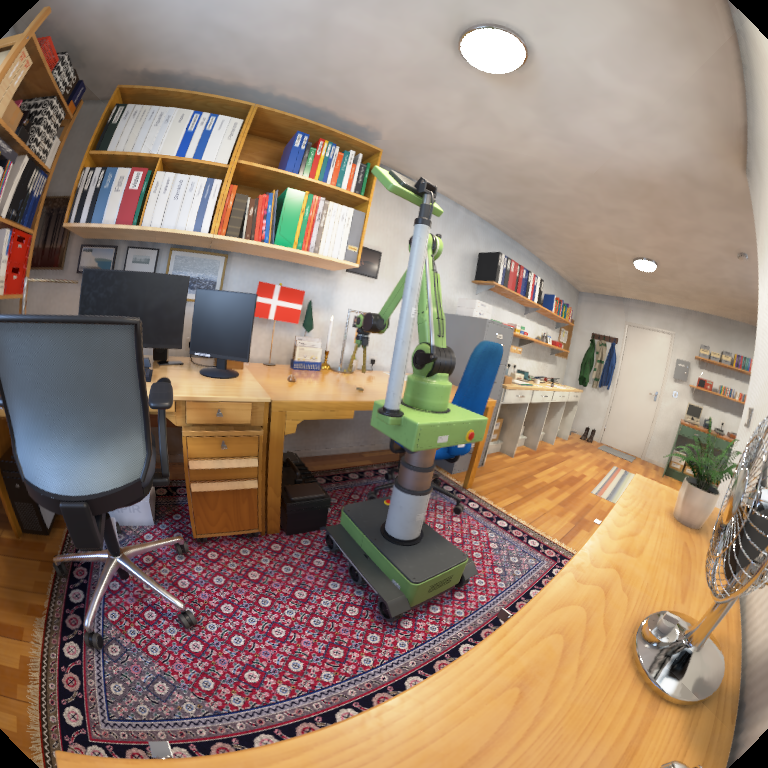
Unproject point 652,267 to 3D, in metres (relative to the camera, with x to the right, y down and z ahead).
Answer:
(2.846, -1.235, 2.261)

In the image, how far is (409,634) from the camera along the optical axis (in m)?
0.94

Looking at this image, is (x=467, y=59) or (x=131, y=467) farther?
(x=467, y=59)

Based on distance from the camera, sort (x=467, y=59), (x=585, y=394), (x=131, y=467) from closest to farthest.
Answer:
(x=131, y=467), (x=467, y=59), (x=585, y=394)

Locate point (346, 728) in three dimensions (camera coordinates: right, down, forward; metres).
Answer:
(-0.037, 0.337, 0.166)

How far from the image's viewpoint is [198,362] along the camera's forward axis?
161.1 cm

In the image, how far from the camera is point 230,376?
4.592 ft

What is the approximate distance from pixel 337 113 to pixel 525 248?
2851 mm

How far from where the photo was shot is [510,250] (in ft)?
10.55

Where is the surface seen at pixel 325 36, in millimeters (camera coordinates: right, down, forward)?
(-264, -1571, 746)

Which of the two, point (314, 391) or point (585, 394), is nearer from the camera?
point (314, 391)

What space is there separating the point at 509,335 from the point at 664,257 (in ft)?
6.51

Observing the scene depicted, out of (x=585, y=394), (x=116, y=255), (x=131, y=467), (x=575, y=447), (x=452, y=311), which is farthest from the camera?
(x=585, y=394)

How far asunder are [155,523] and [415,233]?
1762 mm

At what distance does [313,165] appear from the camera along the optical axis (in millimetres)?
1518

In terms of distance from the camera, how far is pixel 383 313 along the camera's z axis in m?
1.48

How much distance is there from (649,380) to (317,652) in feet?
17.31

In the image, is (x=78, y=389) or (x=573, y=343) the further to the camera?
(x=573, y=343)

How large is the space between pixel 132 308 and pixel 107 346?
2.824ft

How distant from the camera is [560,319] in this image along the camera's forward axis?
12.703ft

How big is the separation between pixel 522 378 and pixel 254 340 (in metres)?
2.92

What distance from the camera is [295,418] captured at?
133.9 centimetres

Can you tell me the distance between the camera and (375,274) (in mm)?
2323
